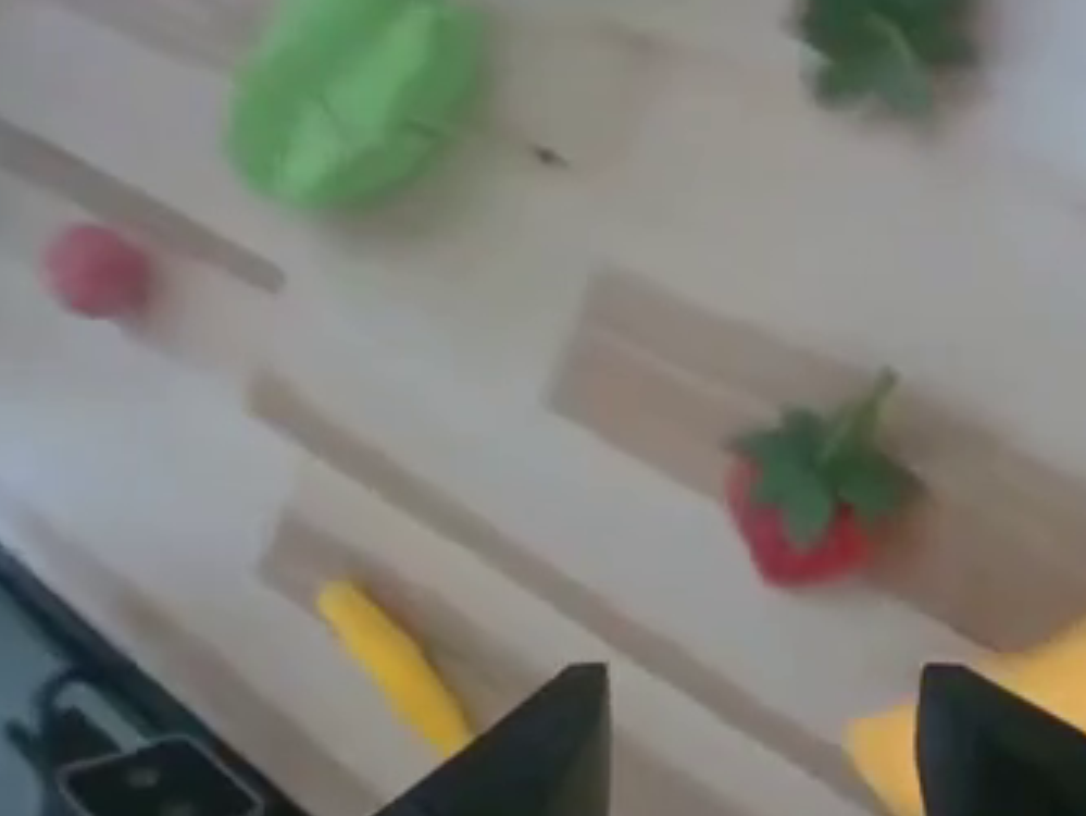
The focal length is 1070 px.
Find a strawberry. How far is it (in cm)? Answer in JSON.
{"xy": [813, 487], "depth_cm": 19.8}
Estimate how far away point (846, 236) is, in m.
0.226
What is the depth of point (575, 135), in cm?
25.9
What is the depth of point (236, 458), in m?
0.322
